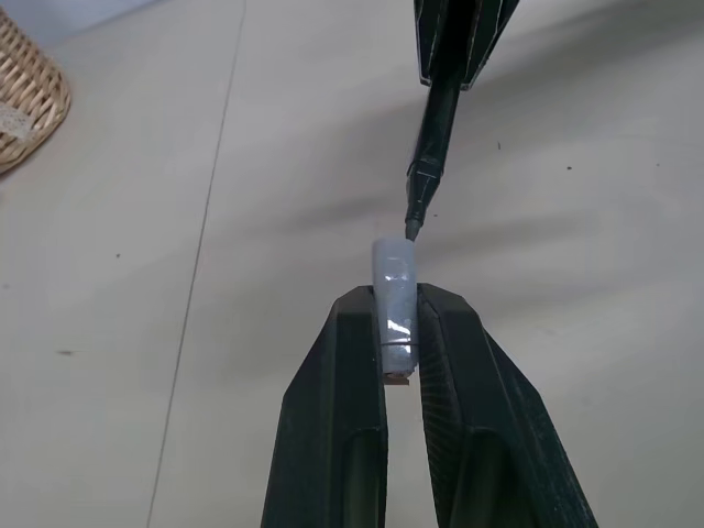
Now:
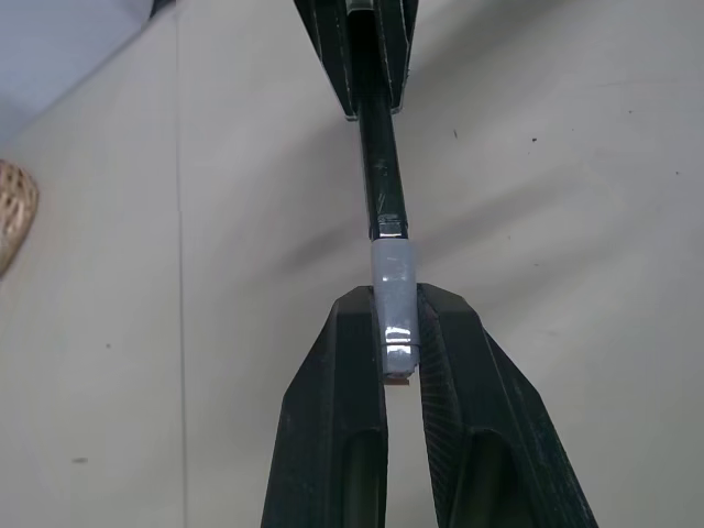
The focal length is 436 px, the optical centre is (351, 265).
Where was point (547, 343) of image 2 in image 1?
[540, 349]
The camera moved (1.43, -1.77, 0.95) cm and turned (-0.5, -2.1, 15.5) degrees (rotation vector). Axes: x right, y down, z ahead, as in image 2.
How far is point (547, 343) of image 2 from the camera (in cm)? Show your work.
Match in image 1: (540, 349)
Lens distortion: small
Corrected for the turn = (540, 349) rotated by (0.5, 2.1, -15.5) degrees = (574, 290)
Shift in y = 290 - 343 = -53 px
Pixels from centre = 290 - 265 = 25 px
Depth = (focal length * move down - pixels from centre * move ahead) / shift = (436 * (-1.77) - 25 * 0.95) / (-53) = (-771.72 - 23.75) / (-53) = -795.47 / (-53) = 15.0 cm
